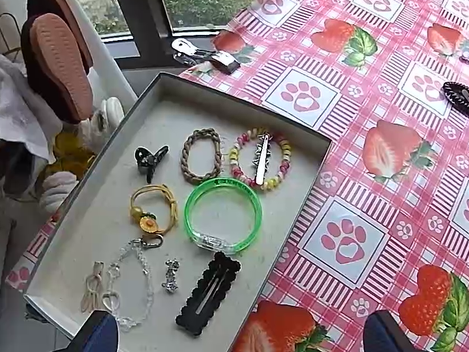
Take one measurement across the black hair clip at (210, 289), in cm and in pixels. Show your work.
Physical size ≈ 8.3 cm
Opposite edges: (186, 331), (230, 257)
Size in pixels = √((230 − 186)² + (331 − 257)²) = 86 px
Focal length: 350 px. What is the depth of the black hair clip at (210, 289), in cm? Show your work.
Depth = focal length × physical size / size in pixels = 350 × 8.3 / 86 = 33.8 cm
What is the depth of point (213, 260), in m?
0.337
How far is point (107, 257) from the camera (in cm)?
35.0
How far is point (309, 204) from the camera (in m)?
0.360
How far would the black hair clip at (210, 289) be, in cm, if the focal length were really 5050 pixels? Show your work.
Depth = focal length × physical size / size in pixels = 5050 × 8.3 / 86 = 487.4 cm
